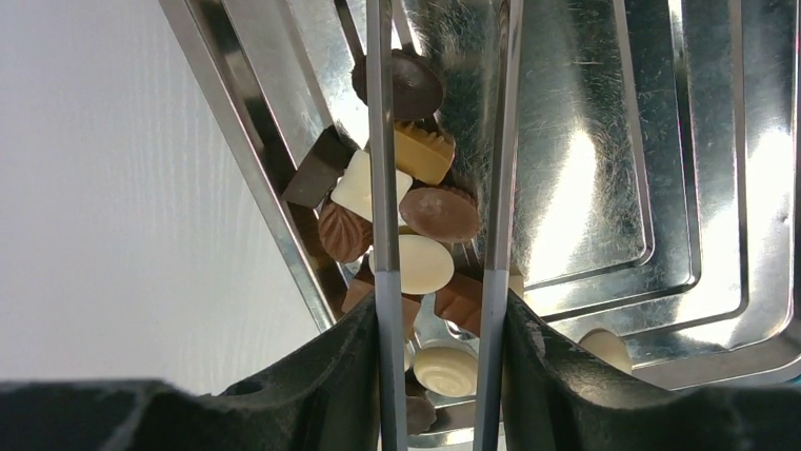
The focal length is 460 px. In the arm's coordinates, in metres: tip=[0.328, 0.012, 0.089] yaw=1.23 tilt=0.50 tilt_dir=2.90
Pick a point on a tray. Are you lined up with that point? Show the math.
Tray: at (691, 98)
Where the gripper would land: (450, 229)
Error right in the picture ≈ 0.102 m
Error up in the picture ≈ 0.055 m
Picture right, in the arm's axes = (cos(yaw), sin(yaw)) = (cos(1.23), sin(1.23)) = (0.334, 0.942)
Picture up, in the arm's axes = (-sin(yaw), cos(yaw)) = (-0.942, 0.334)
Move = error right * picture right + error up * picture up = 0.102 * (0.334, 0.942) + 0.055 * (-0.942, 0.334) = (-0.018, 0.114) m
Goal = tip + move = (0.328, 0.012) + (-0.018, 0.114) = (0.310, 0.126) m
Length of the move = sqrt((-0.018)^2 + 0.114^2) = 0.115 m
Lined up (within 0.02 m)? 0.115 >= 0.02, so no
